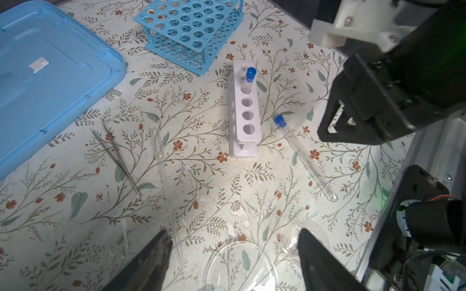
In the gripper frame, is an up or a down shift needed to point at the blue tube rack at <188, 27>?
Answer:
Up
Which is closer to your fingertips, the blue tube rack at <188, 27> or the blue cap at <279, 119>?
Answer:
The blue cap
